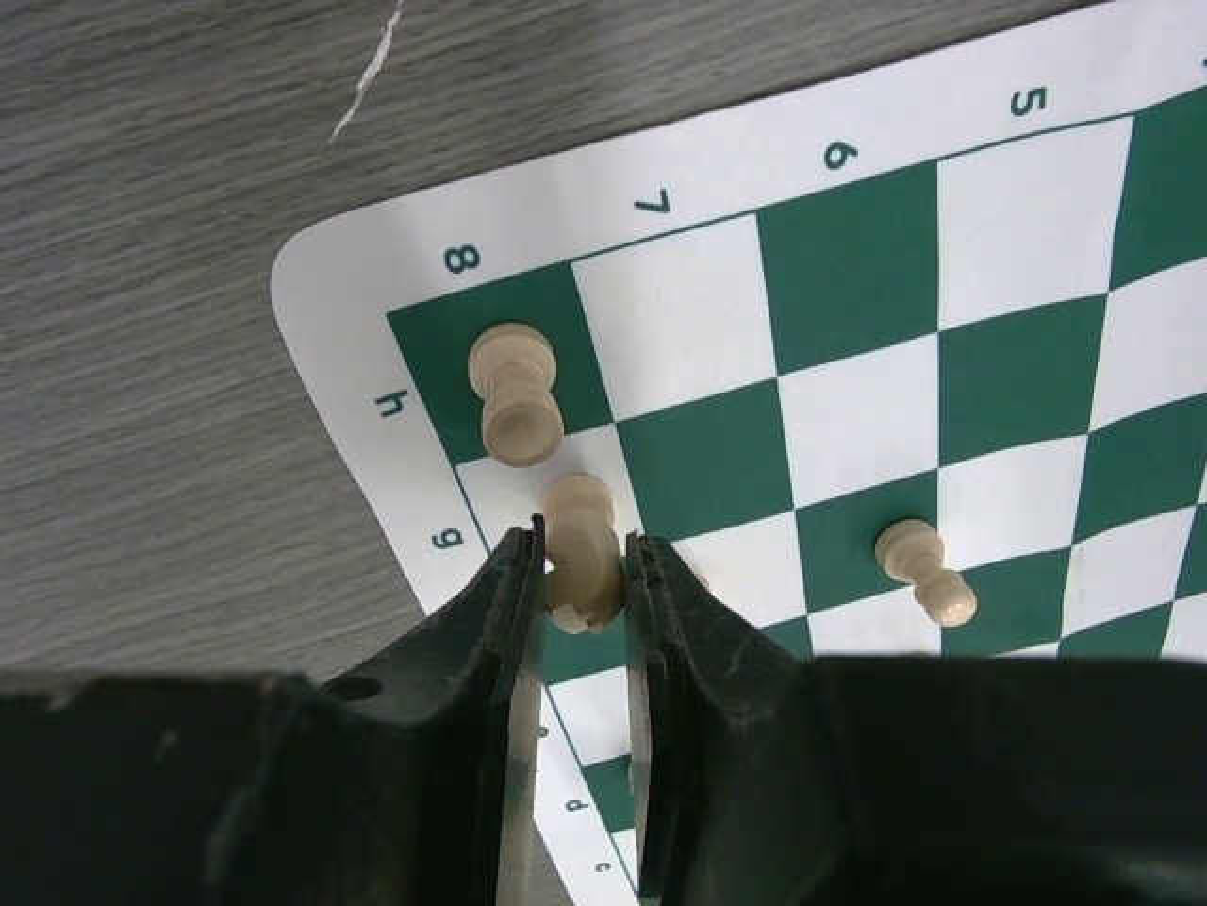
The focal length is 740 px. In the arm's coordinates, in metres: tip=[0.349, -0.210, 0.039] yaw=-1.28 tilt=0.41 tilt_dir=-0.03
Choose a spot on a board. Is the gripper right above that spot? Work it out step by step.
Board: pixel (840, 310)
Going straight down, the gripper lands at: (588, 547)
Error right in the picture ≈ 0.056 m
Error up in the picture ≈ 0.041 m
Picture right, in the arm's axes = (cos(yaw), sin(yaw)) = (cos(-1.28), sin(-1.28)) = (0.287, -0.958)
Picture up, in the arm's axes = (-sin(yaw), cos(yaw)) = (0.958, 0.287)
Move = error right × picture right + error up × picture up = 0.056 × (0.287, -0.958) + 0.041 × (0.958, 0.287) = (0.055, -0.042) m
New position = tip + move = (0.349, -0.210) + (0.055, -0.042) = (0.404, -0.252) m
Distance to move = √(0.055² + (-0.042)²) = 0.069 m
Lined up (within 0.02 m)? 0.069 ≥ 0.02, so no
